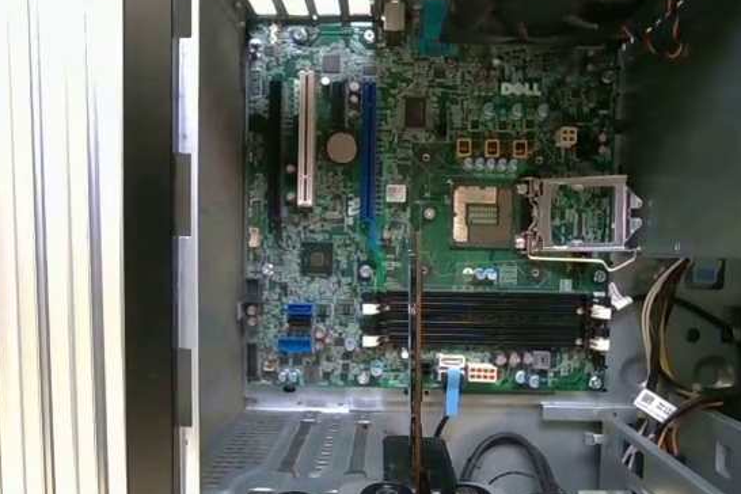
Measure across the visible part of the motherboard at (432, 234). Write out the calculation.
True size ≈ 22.7 cm
Endpoints: (429, 384), (436, 41)
Size in the image = √((436 − 429)² + (384 − 41)²) = 343 px
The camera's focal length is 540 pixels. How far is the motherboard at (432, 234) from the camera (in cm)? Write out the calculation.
Depth = focal length × true size / size in the image = 540 × 22.7 / 343 = 35.7 cm
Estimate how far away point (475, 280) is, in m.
0.361
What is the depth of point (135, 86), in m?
0.203
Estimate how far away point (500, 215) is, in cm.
35.5
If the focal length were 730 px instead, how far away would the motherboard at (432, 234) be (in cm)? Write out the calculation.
Depth = focal length × true size / size in the image = 730 × 22.7 / 343 = 48.3 cm
